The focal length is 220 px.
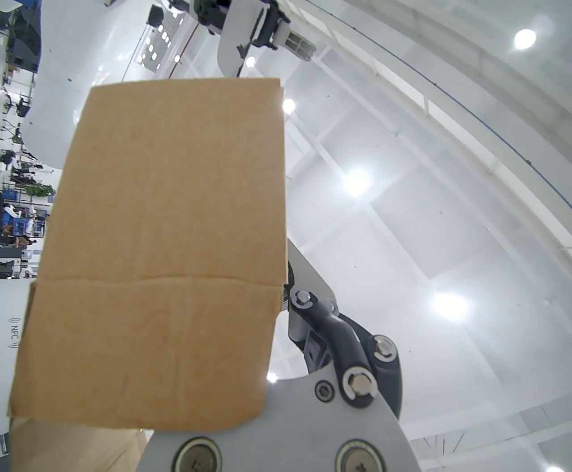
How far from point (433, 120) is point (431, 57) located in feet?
3.65

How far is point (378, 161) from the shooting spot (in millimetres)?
4211

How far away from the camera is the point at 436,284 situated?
3548 millimetres

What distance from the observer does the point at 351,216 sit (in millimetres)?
4253

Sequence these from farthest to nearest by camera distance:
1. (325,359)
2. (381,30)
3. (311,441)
(381,30) → (325,359) → (311,441)

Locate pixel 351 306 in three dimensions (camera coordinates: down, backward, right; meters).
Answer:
(1.212, -3.996, 1.363)

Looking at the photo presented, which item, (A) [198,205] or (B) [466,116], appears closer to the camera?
(A) [198,205]

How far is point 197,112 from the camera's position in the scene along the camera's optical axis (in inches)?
3.07

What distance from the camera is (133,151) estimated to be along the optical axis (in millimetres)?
72

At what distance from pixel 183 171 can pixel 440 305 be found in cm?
451.8

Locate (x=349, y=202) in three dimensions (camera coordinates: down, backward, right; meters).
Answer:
(-0.808, -4.357, 1.456)

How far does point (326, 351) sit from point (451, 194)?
4.85 meters

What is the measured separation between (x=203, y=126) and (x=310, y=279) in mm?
75

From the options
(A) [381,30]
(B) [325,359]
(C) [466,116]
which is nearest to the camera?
(B) [325,359]

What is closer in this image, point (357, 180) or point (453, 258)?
point (453, 258)

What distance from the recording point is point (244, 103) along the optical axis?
0.08 m

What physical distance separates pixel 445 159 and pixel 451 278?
2174 millimetres

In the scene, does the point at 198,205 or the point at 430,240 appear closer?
the point at 198,205

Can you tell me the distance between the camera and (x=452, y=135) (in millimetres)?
3725

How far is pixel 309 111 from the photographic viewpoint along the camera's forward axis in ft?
15.92

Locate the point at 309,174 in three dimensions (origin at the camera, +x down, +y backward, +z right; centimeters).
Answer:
(-148.6, -474.9, 70.0)

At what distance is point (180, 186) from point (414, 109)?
5.34 metres

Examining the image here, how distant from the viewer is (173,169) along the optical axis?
2.75 inches
